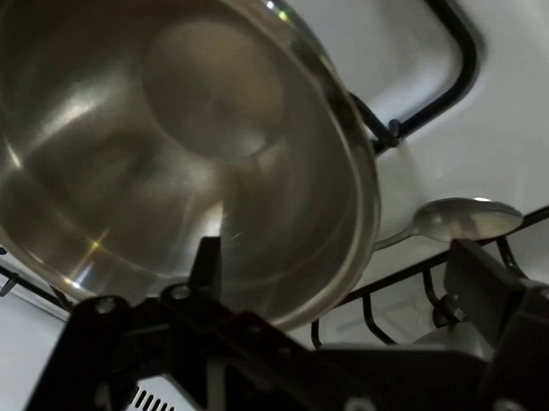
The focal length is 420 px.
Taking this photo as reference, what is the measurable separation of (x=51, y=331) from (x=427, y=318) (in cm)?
39.2

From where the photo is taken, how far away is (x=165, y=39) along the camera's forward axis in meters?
0.185

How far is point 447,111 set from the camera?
24.1 cm

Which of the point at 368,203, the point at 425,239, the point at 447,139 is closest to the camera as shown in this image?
the point at 368,203

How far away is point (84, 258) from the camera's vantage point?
208mm

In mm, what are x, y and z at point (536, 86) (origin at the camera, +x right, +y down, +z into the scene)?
(136, -62, 226)

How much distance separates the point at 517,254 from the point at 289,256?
21.3 centimetres

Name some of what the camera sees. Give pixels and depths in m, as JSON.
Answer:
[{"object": "spoon", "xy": [467, 220], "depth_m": 0.264}]

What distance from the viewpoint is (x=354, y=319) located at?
0.385 m

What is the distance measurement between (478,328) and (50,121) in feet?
0.633

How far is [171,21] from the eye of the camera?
0.179m

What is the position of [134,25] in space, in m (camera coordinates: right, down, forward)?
(-0.061, -0.078, 0.179)

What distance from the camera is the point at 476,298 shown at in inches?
5.56

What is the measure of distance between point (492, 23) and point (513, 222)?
0.114 metres

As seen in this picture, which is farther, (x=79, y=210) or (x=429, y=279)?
(x=429, y=279)

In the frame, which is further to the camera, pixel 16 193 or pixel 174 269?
pixel 174 269

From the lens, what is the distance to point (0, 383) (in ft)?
1.376

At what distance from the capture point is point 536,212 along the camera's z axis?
10.97 inches
